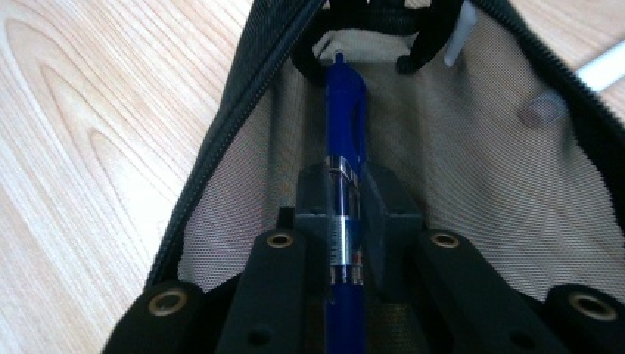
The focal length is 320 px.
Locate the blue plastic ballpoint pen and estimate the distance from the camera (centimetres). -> column 345, row 111, 10.7cm
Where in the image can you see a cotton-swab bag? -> There isn't a cotton-swab bag in this view.
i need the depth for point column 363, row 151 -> The estimated depth of point column 363, row 151 from the camera is 10.4cm.
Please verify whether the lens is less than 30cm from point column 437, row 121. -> yes
